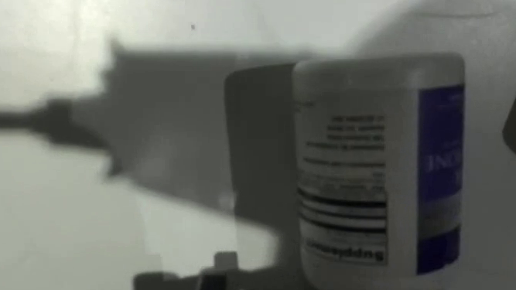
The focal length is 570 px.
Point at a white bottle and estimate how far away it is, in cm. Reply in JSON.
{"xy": [380, 106], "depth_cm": 14.1}
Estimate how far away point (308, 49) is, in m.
0.18
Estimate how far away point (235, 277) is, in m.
0.19
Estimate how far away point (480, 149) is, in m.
0.20
